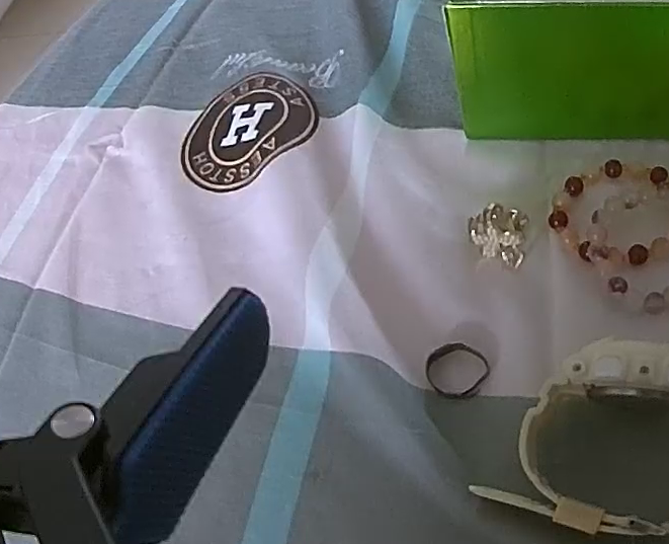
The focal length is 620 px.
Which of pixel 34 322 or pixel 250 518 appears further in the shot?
pixel 34 322

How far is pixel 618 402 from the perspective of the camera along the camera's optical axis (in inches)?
7.36

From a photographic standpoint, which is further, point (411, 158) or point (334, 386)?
point (411, 158)

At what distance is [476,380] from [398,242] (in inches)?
2.71

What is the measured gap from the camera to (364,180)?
276mm

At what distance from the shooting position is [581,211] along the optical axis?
0.24 metres

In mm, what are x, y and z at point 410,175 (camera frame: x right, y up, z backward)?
(34, 43, -273)

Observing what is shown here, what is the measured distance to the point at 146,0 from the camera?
464 mm

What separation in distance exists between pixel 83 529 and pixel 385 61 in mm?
305

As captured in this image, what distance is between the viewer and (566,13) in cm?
20.5

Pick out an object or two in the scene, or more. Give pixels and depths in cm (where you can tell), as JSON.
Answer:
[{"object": "small dark ring", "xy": [457, 369]}, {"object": "white watch", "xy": [638, 435], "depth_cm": 18.2}]

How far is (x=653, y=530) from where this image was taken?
6.02 inches

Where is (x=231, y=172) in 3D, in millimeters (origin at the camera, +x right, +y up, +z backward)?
(-52, 47, -306)

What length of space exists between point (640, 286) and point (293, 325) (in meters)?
0.13

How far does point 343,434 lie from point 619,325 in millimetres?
104

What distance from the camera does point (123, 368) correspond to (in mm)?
256

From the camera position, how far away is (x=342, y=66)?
33.4 cm

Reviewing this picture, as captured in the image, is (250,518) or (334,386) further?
(334,386)
